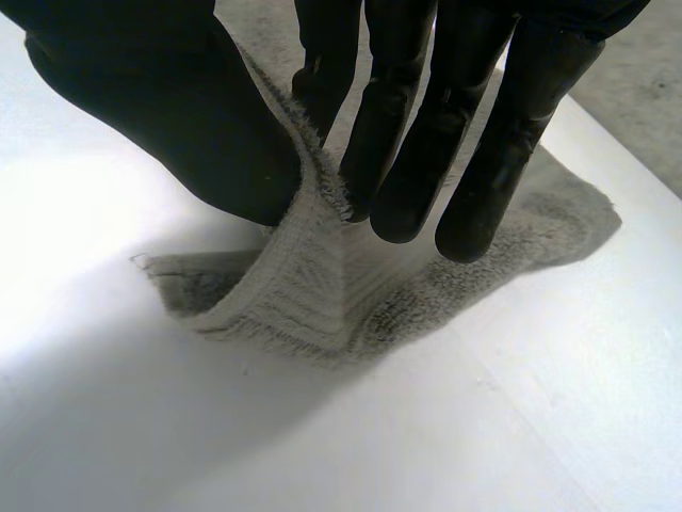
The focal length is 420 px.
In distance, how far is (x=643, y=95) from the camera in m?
0.56

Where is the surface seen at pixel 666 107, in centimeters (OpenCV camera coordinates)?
(43.0, -18.9, 54.2)

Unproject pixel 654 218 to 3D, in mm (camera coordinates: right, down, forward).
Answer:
(352, -38, 461)

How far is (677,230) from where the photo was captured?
469 mm

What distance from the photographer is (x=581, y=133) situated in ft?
1.72

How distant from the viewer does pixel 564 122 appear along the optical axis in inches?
20.32

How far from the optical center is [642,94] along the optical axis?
55.5 cm

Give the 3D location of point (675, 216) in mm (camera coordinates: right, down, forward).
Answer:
(406, -44, 500)

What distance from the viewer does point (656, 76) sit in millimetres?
540

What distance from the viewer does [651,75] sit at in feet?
1.78

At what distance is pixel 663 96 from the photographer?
541 mm

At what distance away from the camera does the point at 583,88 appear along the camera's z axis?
596mm

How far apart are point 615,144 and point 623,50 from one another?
0.399ft
